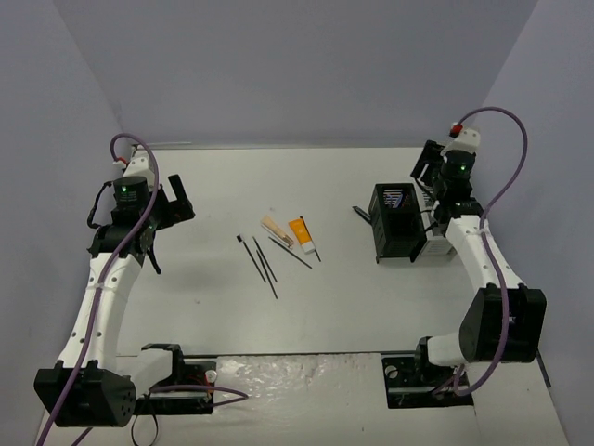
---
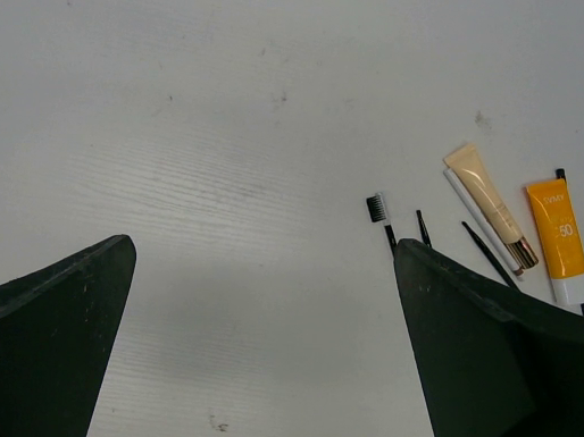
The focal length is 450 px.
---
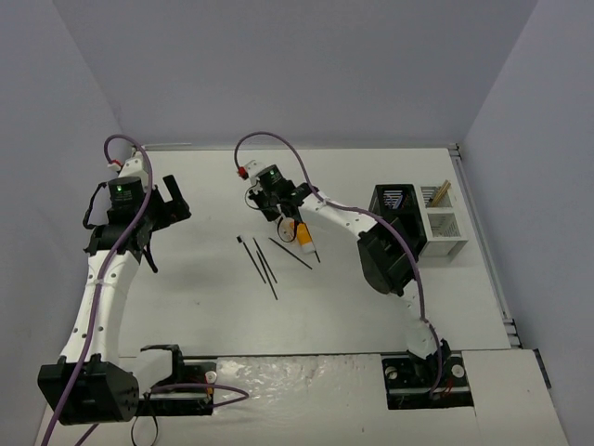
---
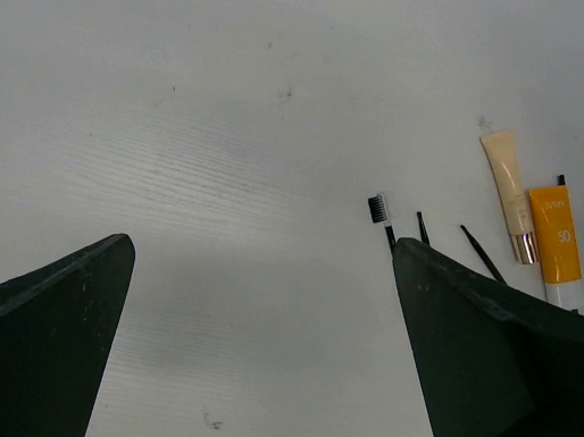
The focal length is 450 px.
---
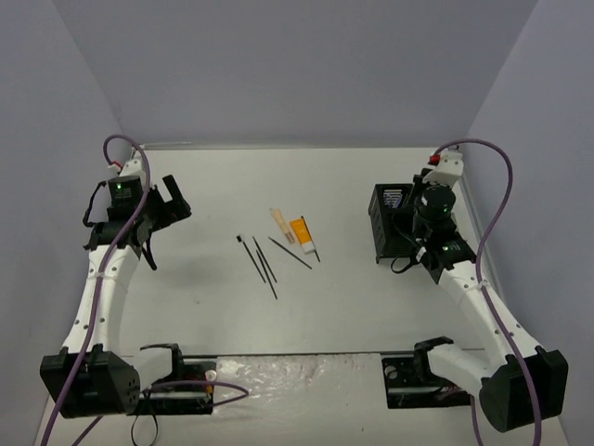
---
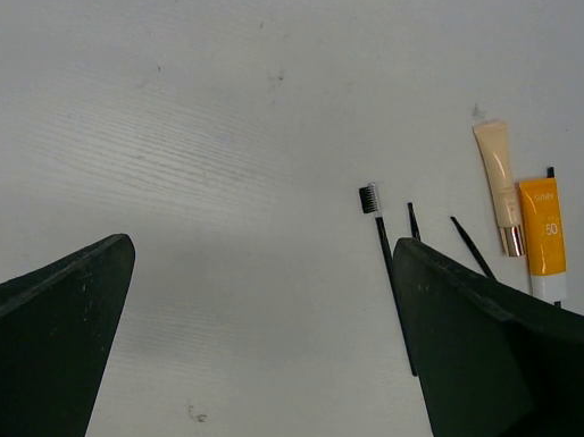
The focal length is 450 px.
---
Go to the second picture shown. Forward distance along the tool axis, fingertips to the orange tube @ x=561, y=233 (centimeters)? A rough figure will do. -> 15 centimeters.
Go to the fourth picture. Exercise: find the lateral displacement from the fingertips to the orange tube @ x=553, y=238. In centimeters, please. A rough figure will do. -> 26 centimeters to the right.
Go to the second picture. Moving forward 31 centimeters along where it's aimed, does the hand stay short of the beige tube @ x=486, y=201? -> No.
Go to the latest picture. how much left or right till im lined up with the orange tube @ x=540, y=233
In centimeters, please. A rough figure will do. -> 25 centimeters to the right.
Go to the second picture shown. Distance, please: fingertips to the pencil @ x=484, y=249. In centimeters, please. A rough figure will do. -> 32 centimeters.
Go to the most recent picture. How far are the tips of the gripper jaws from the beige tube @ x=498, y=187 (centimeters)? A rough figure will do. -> 33 centimeters.
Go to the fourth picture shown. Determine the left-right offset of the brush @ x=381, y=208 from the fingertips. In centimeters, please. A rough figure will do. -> 9 centimeters to the right.
